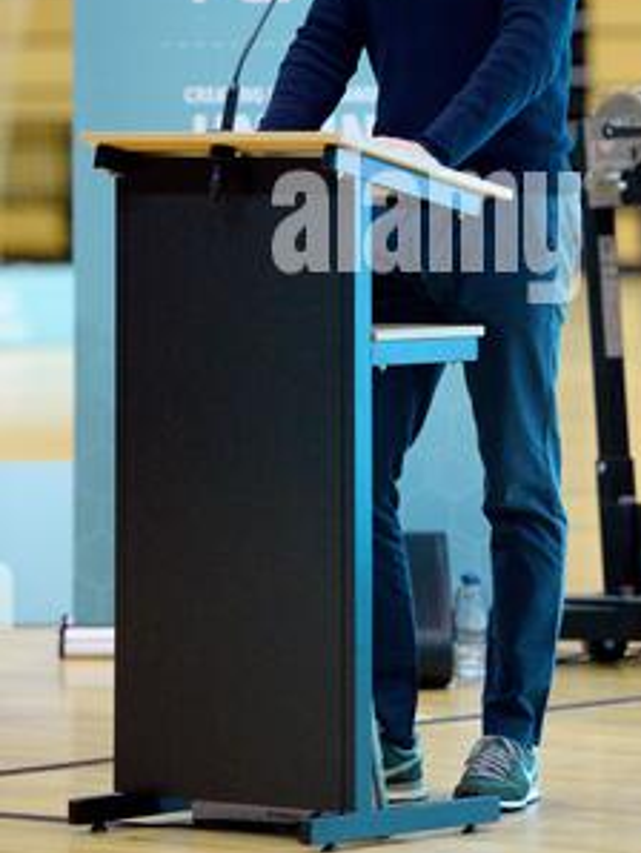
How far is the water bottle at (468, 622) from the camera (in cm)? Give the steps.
Endpoints: (470, 574), (470, 682)
True size ≈ 23.4 cm
Size in pixels = 682 - 574 = 108 px
Focal length ≈ 5400 px
Distance = focal length · true size / size in pixels = 5400 · 23.4 / 108 = 1170.0 cm
